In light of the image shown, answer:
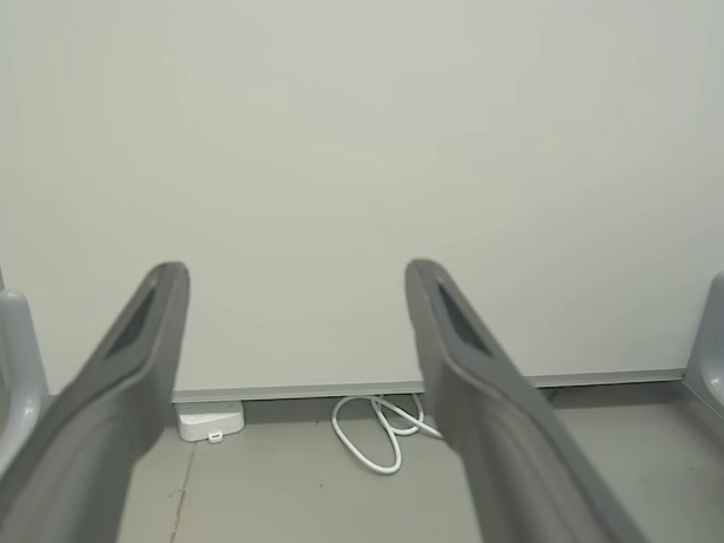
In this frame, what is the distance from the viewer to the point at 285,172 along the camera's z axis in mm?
664

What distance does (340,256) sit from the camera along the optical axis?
724 millimetres

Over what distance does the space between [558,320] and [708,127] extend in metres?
0.300

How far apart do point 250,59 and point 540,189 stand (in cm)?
38.0

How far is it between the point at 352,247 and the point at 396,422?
29.7 cm

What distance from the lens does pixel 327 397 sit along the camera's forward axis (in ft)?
2.978

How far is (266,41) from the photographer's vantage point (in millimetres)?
596

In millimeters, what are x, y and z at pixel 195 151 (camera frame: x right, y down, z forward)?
(-190, -139, 639)

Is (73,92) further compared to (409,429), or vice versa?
(409,429)

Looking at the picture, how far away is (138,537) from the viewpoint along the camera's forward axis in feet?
2.190

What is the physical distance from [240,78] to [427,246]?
30.5 centimetres

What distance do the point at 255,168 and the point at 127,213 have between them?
16.4 cm

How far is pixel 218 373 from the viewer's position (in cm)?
78.0

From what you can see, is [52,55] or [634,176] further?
[634,176]

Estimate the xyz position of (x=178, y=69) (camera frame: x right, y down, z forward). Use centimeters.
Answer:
(-19.9, -21.9, 59.6)

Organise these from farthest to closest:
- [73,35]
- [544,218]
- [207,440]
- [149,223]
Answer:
1. [207,440]
2. [544,218]
3. [149,223]
4. [73,35]

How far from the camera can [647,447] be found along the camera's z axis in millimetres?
850

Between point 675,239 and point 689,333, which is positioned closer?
point 675,239

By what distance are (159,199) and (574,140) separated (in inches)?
19.58

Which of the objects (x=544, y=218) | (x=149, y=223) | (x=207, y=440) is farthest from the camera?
(x=207, y=440)

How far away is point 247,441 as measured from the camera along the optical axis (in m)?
0.818

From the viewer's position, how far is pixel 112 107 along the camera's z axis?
605mm

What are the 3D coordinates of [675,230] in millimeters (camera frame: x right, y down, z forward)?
(406, -54, 772)
